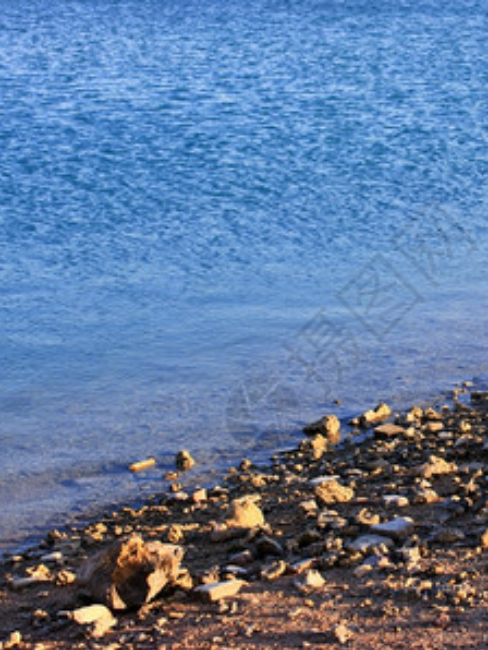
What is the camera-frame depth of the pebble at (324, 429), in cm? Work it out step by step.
Edges: (302, 429), (340, 429)
True size across the line of sight ≈ 27.1 cm
Size in pixels = 340 − 302 = 38 px
Focal length ≈ 1090 px
Distance = focal length × true size / size in pixels = 1090 × 27.1 / 38 = 777.3 cm
